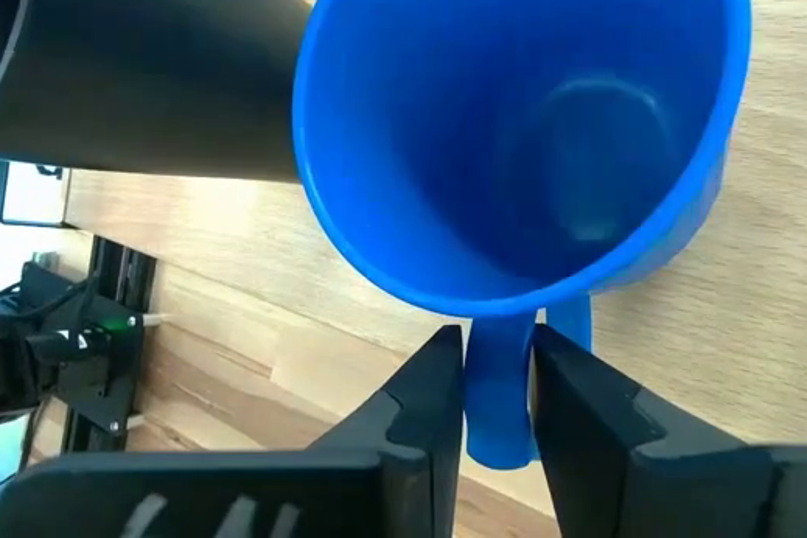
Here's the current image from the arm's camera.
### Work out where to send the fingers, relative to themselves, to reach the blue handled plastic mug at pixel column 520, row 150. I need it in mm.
right 11, up 32 and forward 62

